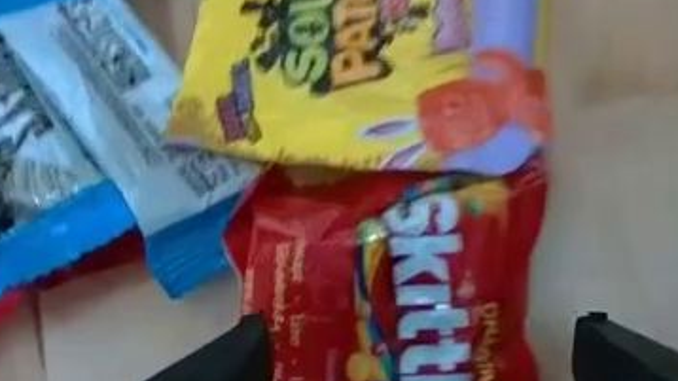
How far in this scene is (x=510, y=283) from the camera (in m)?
0.116

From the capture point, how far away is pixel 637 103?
128mm

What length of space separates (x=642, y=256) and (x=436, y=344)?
0.046 metres

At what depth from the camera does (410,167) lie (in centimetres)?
12.5

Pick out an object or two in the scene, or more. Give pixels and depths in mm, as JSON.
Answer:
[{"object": "yellow Sour Patch packet", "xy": [326, 50], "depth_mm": 137}, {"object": "blue-and-white packet", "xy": [44, 114], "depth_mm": 139}]

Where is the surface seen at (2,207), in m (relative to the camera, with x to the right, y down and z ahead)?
(-0.068, 0.004, 0.128)

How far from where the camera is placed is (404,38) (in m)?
0.133

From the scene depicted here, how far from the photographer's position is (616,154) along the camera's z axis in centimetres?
12.6

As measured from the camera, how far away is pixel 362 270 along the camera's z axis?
0.382ft

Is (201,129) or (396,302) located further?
(201,129)

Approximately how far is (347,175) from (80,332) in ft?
0.237

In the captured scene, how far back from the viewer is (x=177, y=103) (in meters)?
0.143

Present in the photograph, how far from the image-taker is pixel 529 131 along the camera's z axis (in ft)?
0.392

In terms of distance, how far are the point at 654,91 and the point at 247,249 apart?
91mm

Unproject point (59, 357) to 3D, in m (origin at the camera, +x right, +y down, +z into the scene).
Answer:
(-0.064, 0.039, 0.142)

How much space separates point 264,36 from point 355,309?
0.067 metres

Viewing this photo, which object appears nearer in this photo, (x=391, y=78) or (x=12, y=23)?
(x=391, y=78)
